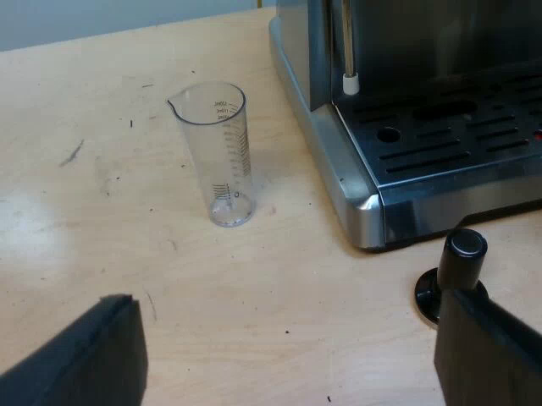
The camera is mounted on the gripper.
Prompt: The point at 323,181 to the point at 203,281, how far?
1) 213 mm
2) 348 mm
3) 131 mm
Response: 3

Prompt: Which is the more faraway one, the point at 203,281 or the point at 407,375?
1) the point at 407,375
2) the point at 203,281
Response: 2

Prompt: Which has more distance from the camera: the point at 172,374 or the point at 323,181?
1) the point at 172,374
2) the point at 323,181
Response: 2

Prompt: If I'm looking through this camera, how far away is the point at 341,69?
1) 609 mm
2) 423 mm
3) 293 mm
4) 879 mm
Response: 2

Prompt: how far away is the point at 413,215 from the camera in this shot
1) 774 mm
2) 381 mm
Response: 2

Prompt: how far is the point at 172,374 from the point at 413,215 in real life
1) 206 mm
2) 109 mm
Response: 1

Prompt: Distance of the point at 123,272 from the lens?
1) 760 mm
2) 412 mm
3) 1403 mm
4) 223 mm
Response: 2

